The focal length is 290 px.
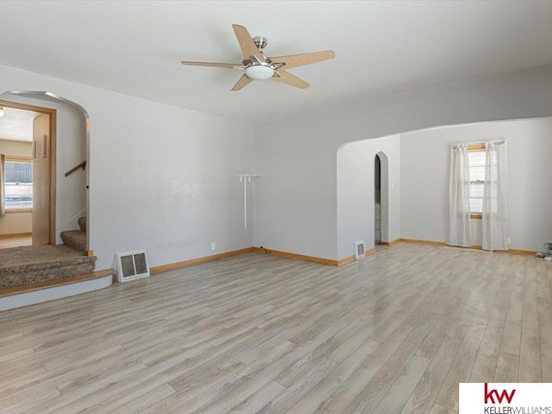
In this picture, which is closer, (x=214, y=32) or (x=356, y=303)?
(x=214, y=32)

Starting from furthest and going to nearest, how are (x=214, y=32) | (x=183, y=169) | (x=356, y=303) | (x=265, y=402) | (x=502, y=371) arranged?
(x=183, y=169)
(x=356, y=303)
(x=214, y=32)
(x=502, y=371)
(x=265, y=402)

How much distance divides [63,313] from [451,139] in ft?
26.2

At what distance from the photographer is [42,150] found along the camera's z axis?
4.96 metres

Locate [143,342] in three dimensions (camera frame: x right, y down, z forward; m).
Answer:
(-1.14, 1.17, 2.42)

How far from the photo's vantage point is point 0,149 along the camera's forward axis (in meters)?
7.41

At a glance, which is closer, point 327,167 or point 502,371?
point 502,371

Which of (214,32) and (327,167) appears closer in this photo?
(214,32)

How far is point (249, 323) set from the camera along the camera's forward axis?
281 centimetres

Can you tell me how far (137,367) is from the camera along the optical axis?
2.06 m

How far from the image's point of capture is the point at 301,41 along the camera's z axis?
2.75m

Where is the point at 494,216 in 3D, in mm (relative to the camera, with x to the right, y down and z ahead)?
(4699, 208, 6298)

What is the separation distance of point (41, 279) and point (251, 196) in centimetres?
384

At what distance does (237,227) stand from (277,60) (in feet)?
12.9

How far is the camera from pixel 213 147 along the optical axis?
17.9 feet

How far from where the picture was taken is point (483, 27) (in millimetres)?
2531

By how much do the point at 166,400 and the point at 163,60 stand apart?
10.4 ft

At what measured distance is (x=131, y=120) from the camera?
429cm

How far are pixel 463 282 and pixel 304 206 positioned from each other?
275cm

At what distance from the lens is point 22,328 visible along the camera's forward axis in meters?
2.65

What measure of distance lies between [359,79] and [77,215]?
16.4 feet

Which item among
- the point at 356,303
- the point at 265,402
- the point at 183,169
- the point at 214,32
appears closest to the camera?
the point at 265,402

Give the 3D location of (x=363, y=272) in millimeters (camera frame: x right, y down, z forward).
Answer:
(1405, 1064, 4653)
